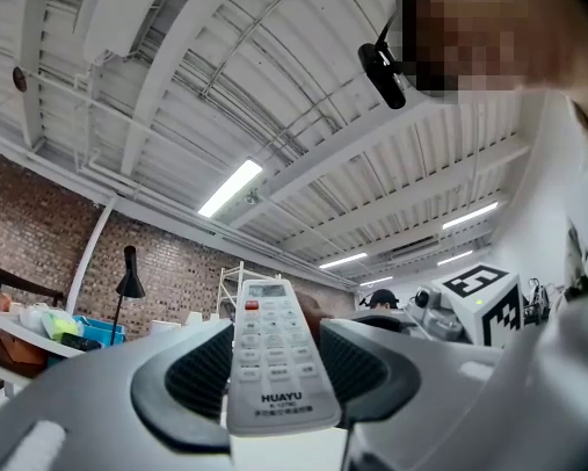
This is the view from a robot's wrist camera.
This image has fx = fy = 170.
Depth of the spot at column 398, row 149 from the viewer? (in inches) Roughly 83.2 inches.
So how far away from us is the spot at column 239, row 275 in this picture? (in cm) The depth is 264.7 centimetres.
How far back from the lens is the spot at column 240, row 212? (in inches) That's 110.0 inches.
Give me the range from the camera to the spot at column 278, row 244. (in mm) It's 4366 millimetres away.
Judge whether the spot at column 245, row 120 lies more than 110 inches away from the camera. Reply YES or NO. NO
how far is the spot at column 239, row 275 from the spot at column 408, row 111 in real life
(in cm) ~297.5 centimetres
